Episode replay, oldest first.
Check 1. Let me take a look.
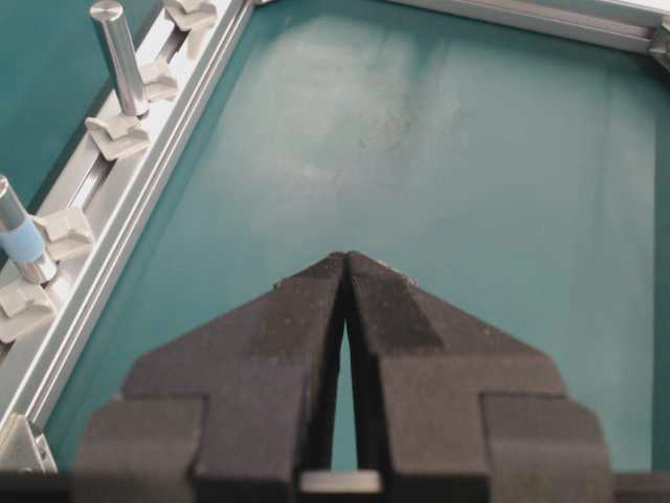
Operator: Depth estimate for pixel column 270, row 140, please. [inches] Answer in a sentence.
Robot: I'd estimate 12.0 in.
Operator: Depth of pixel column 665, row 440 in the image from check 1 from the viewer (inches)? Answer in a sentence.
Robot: I'd estimate 9.6 in.
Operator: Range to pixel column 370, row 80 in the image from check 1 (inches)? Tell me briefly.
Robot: 12.9 in.
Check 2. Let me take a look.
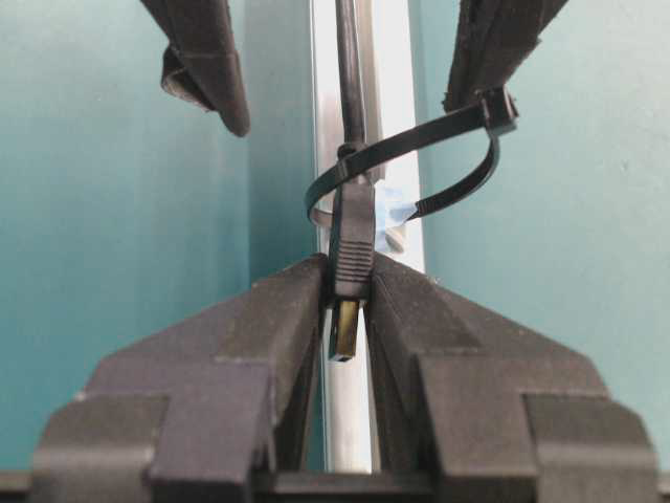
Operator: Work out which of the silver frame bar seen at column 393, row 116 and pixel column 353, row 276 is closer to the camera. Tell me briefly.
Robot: pixel column 353, row 276
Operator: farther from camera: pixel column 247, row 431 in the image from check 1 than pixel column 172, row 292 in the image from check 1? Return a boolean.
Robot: False
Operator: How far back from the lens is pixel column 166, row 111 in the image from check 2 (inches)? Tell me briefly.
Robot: 8.6 in.
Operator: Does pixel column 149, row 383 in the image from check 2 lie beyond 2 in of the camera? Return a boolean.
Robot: True
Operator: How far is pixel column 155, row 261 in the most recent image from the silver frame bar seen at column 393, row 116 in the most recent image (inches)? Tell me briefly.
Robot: Straight line: 3.4 in.
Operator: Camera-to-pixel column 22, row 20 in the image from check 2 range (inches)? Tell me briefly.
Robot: Around 8.7 in.
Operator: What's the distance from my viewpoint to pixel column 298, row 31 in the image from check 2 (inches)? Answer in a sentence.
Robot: The depth is 9.0 in.
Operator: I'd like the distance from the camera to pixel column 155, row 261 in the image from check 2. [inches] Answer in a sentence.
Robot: I'd estimate 8.2 in.
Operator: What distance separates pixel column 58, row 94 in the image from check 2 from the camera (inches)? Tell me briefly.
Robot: Close to 8.5 in.
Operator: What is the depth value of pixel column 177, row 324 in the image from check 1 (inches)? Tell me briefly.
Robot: 10.1 in.
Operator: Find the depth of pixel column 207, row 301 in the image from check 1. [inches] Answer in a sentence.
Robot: It's roughly 10.3 in from the lens.
